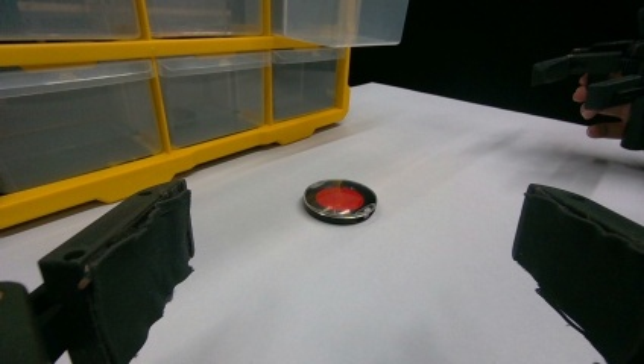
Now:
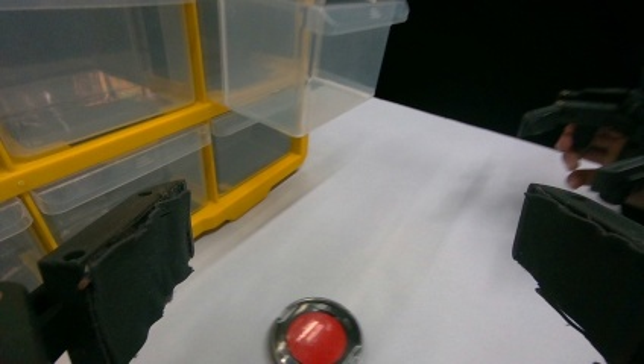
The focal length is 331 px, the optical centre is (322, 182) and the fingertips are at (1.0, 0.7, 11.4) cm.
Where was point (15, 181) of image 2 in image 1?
[149, 46]
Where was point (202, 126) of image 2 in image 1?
[266, 53]
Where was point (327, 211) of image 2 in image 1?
[360, 146]
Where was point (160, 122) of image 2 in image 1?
[237, 40]
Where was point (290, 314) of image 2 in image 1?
[320, 185]
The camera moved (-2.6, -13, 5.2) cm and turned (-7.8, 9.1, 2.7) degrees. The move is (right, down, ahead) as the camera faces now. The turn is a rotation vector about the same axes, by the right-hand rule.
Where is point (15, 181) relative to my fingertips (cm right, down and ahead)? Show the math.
Match in image 1: (149, 46)
Lens distortion: small
With the camera's turn undone = (149, 46) rotated by (7.8, -9.1, -2.7) degrees = (50, -18)
Parallax in y = -18 - 181 = -199 px
Pixels from centre = -18 - 182 = -200 px
Depth = (focal length · move down - pixels from centre · move ahead) / parallax = (331 · (-13) - (-200) · 5.2) / (-199) = (-4303 - (-1040)) / (-199) = -3263 / (-199) = 16.4 cm
Right of the camera = (x - centre x) · depth / focal length = (15 - 322) · 16.4 / 331 = -15.2 cm
Down from the camera = (y - centre y) · depth / focal length = (181 - 182) · 16.4 / 331 = 0.0 cm
Offset = (right, down, depth) - fingertips = (-15.2, 0.0, 16.4) - (1.0, 0.7, 11.4) = (-16.2, -0.7, 5.0) cm
Between the fingers? no
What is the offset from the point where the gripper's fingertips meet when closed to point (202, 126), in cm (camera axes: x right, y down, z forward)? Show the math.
Match in image 1: (266, 53)
Lens distortion: small
With the camera's turn undone = (266, 53) rotated by (7.8, -9.1, -2.7) degrees = (196, -5)
Parallax in y = -5 - 126 = -131 px
Pixels from centre = -5 - 182 = -187 px
Depth = (focal length · move down - pixels from centre · move ahead) / parallax = (331 · (-13) - (-187) · 5.2) / (-131) = (-4303 - (-972.4)) / (-131) = -3330.6 / (-131) = 25.4 cm
Right of the camera = (x - centre x) · depth / focal length = (202 - 322) · 25.4 / 331 = -9.2 cm
Down from the camera = (y - centre y) · depth / focal length = (126 - 182) · 25.4 / 331 = -4.3 cm
Offset = (right, down, depth) - fingertips = (-9.2, -4.3, 25.4) - (1.0, 0.7, 11.4) = (-10.2, -5.0, 14.0) cm
Between the fingers? no
